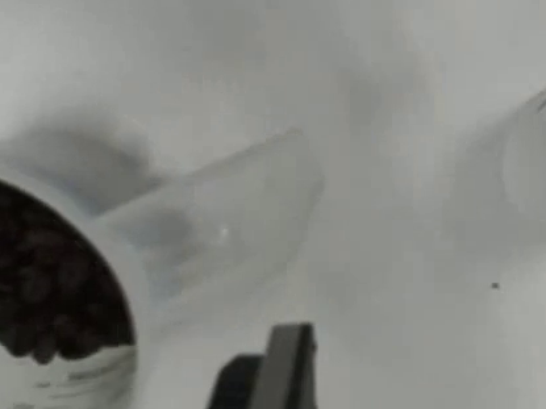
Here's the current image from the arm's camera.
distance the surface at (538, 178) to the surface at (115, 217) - 100 mm.
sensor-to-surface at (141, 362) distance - 207 mm.
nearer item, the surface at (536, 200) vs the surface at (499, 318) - The surface at (536, 200).
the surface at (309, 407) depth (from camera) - 136 mm.
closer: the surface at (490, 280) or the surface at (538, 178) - The surface at (538, 178).
